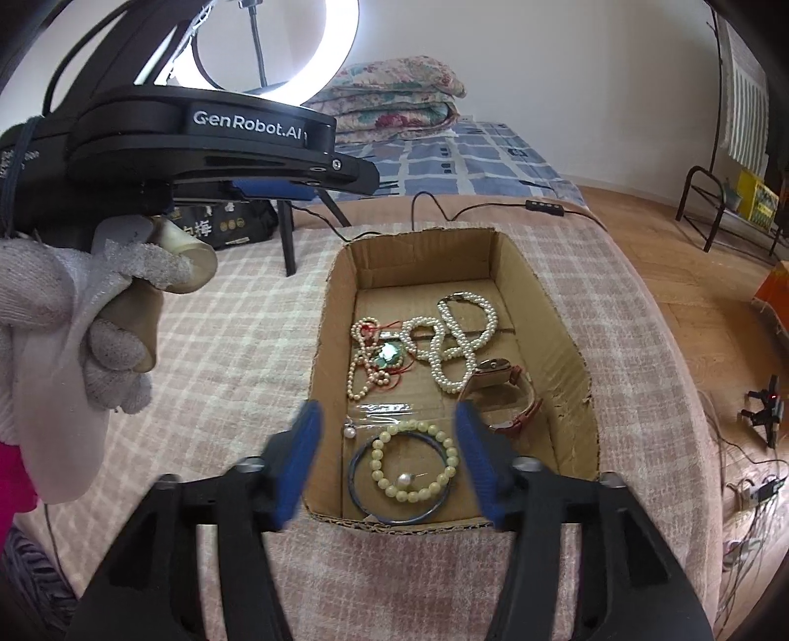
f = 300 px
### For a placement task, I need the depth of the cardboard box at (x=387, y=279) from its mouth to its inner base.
2in

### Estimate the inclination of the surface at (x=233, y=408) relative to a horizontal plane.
0°

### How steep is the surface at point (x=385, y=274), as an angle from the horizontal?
76°

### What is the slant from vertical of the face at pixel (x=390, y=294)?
87°

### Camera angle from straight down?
45°

